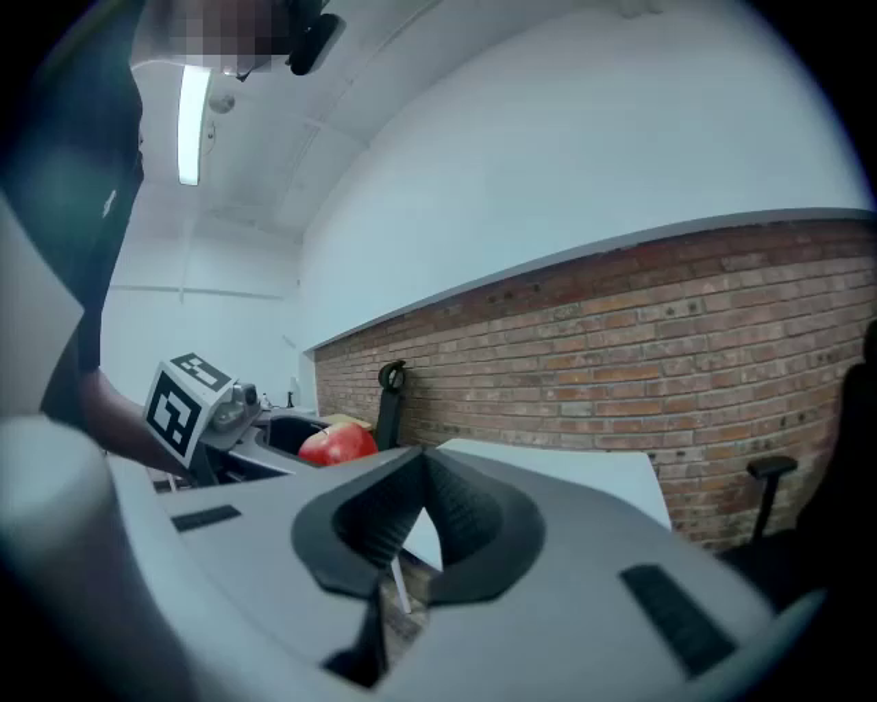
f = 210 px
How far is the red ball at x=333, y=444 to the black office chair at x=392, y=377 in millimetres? approximately 924mm
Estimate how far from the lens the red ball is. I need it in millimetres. approximately 163mm
